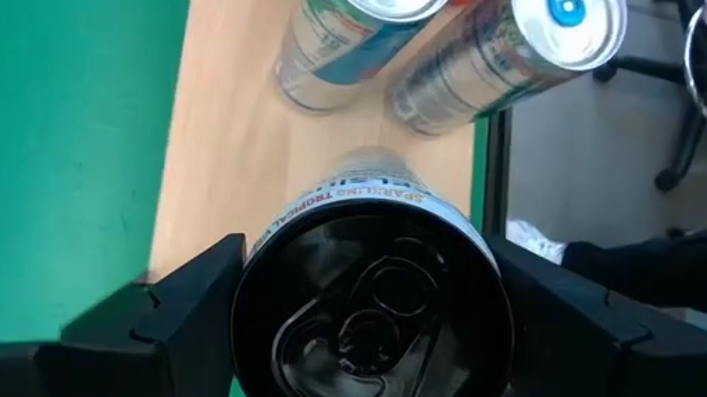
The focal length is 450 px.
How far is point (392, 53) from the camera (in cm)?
19.2
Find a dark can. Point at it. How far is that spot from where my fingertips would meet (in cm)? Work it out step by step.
Where the fingertips would meet: at (362, 258), depth ≈ 11.0 cm
Dark can: at (374, 338), depth ≈ 9.1 cm
Ahead = object depth - fingertip depth = 9.1 - 11.0 = -1.9 cm
Right of the fingertips ≈ 0.1 cm
Down from the fingertips ≈ 1.3 cm
Straight-line distance = sqrt(ahead^2 + right^2 + down^2) = sqrt((-1.9)^2 + 0.1^2 + 1.3^2) = 2.3 cm
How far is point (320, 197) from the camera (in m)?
0.096
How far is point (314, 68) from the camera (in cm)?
21.9
